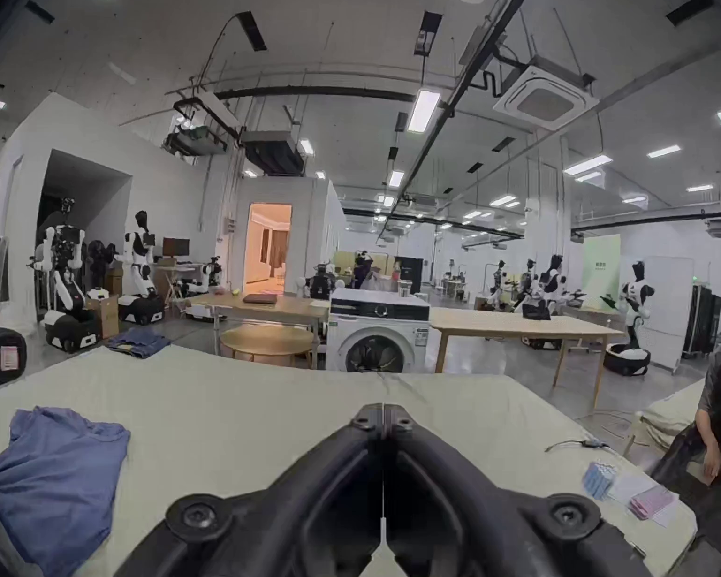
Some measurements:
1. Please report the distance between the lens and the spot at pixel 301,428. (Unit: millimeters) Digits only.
676
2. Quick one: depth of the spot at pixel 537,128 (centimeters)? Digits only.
503.6
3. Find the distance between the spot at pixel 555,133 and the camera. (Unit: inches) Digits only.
153.4
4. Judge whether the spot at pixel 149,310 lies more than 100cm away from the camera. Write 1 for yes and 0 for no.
1
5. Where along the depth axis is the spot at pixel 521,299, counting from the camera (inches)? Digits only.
191.1
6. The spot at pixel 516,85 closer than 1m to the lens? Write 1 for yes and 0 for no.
0
